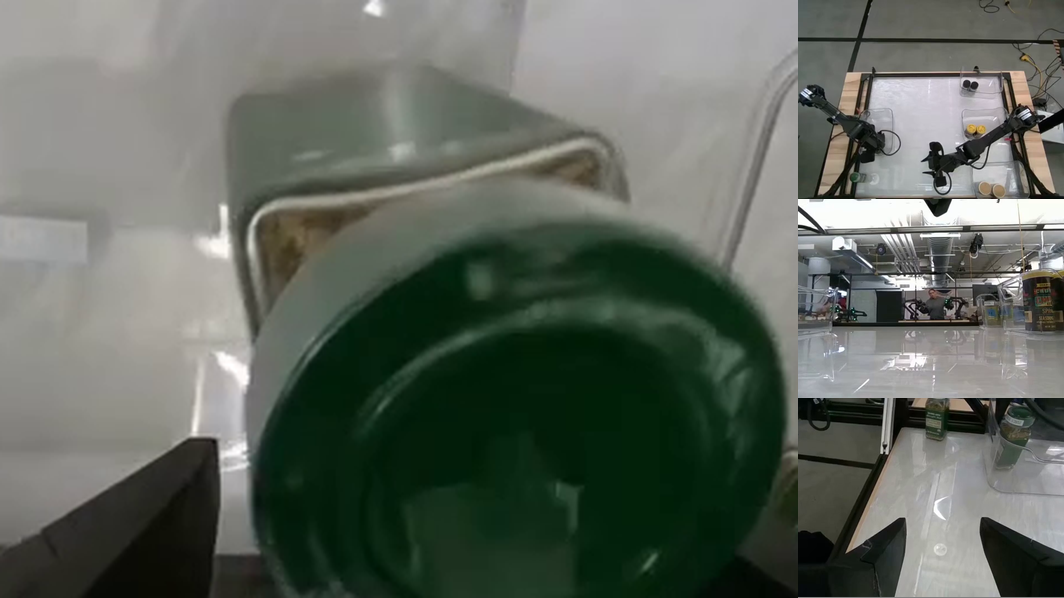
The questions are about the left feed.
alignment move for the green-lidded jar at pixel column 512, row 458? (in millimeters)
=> 6 millimetres right / 24 millimetres up
